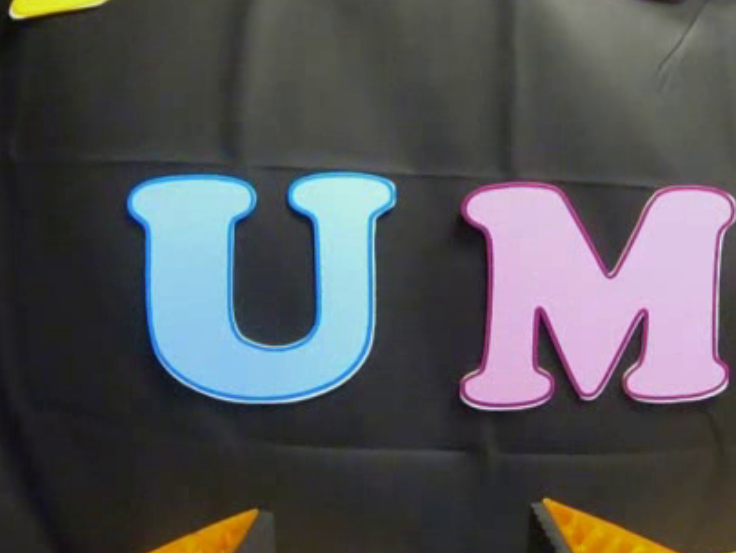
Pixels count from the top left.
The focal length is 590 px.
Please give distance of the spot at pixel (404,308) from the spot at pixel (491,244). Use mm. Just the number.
134
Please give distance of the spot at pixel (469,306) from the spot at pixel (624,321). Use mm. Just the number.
194
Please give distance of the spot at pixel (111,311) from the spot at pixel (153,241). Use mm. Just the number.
117
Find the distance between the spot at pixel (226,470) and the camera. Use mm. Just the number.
682
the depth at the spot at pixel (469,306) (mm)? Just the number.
683
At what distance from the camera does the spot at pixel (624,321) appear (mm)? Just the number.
660
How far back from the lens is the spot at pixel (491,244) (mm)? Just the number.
669
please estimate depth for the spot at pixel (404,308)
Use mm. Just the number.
682
